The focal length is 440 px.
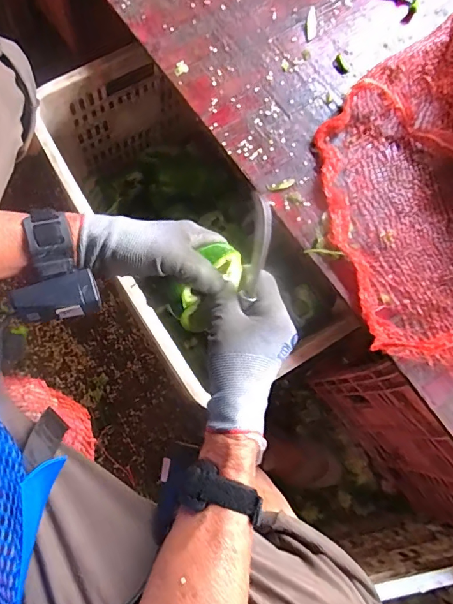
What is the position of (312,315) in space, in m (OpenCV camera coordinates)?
(0.129, 0.020, 0.733)

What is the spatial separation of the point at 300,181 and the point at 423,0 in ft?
1.111

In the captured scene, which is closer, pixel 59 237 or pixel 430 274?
pixel 59 237

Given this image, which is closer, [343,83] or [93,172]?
[343,83]

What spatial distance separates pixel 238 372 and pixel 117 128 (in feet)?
1.905

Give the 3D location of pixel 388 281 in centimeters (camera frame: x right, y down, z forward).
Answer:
(17.3, -2.4, 51.9)

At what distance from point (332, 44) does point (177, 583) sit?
2.076 feet

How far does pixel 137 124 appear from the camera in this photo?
791 mm

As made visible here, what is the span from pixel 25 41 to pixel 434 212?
868 mm

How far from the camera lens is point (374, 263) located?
20.57 inches

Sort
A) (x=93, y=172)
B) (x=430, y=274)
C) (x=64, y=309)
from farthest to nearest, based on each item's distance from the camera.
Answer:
(x=93, y=172), (x=430, y=274), (x=64, y=309)

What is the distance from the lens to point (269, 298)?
0.385 m

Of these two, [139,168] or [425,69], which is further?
[139,168]

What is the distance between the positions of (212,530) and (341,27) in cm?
62.6

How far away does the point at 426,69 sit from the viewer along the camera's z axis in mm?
567

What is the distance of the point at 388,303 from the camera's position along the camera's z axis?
510mm

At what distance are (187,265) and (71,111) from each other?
455mm

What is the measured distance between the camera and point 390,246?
0.536 m

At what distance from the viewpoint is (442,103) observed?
1.836 ft

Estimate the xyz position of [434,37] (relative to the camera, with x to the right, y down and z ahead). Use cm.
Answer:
(25.0, -32.9, 58.2)

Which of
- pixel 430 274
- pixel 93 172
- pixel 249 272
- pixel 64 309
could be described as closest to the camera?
pixel 64 309

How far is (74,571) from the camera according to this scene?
393 mm

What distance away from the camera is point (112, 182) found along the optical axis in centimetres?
85.2
